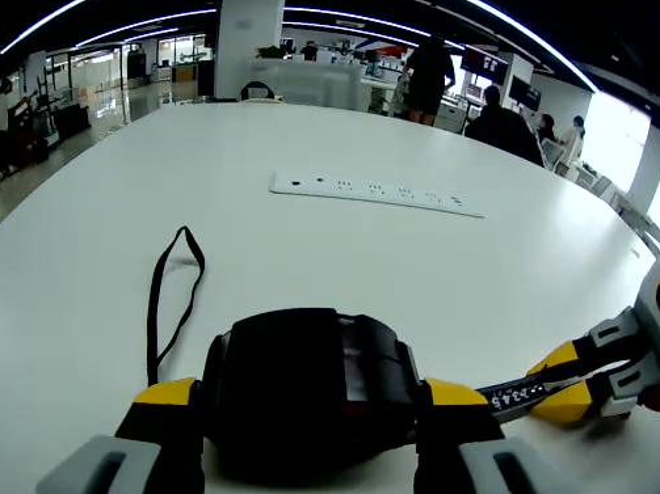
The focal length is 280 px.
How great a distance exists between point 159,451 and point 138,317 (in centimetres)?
13.7

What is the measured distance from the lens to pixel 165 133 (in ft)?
1.557

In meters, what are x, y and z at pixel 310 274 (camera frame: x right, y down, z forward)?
(-0.015, 0.022, 0.217)

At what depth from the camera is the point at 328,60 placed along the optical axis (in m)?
4.245

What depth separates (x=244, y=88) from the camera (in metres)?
0.775

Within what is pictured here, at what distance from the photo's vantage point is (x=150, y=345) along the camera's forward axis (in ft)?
0.462

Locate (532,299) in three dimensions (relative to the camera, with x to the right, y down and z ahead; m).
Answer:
(0.212, 0.052, 0.231)

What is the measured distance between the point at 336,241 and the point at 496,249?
19.9cm

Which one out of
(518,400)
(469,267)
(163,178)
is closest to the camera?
(518,400)

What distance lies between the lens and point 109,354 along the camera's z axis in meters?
0.128

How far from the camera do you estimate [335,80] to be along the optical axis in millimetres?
864

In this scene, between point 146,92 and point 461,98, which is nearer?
point 461,98

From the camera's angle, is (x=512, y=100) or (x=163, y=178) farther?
(x=512, y=100)

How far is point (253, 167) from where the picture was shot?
1.195ft

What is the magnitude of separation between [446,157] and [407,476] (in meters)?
0.605

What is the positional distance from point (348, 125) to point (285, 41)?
609.3cm

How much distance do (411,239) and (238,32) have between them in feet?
17.268

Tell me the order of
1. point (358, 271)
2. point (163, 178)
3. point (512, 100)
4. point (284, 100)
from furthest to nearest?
point (512, 100)
point (284, 100)
point (163, 178)
point (358, 271)

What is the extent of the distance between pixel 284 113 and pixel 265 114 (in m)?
0.053

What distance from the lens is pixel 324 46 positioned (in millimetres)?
4932

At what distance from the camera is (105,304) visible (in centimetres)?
15.6

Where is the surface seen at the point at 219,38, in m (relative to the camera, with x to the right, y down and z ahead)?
(-1.882, -3.681, 3.555)
